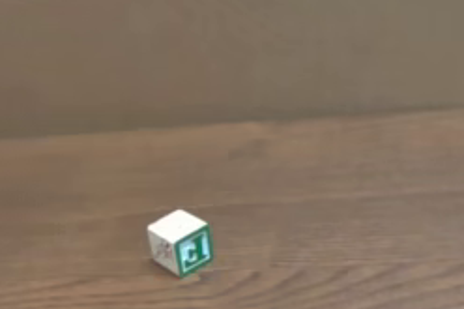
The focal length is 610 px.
The physical width of the small wooden block at [178, 235] comes out to 4.0 cm.
The distance between the lens and the small wooden block at [178, 235] is 39.0 cm.
